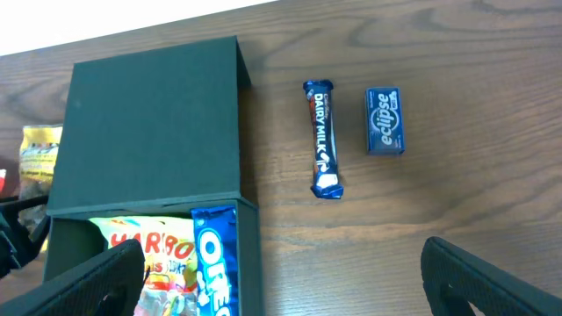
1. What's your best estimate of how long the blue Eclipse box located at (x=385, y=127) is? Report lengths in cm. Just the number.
8.0
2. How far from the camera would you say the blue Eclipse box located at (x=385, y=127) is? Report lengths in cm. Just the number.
31.8
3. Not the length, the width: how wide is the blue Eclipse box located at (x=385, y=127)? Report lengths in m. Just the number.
0.039
